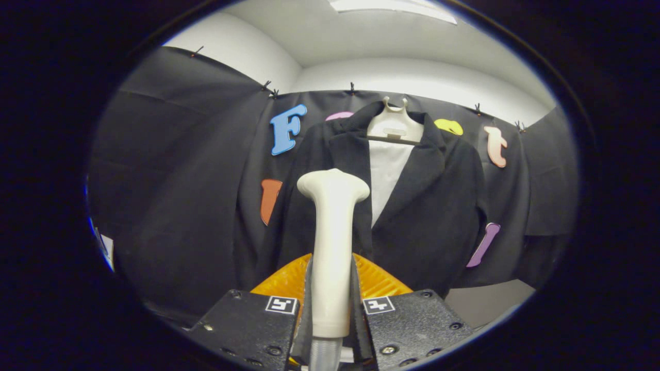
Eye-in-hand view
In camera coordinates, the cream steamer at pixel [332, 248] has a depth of 11.9 cm.
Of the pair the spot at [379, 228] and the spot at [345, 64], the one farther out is the spot at [345, 64].
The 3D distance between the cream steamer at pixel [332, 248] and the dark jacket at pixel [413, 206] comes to 18.0 cm.
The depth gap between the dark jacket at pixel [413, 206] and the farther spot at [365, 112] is 8.8 cm.
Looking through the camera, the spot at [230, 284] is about 73.5 cm away.
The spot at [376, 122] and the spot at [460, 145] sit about 19.8 cm from each other.
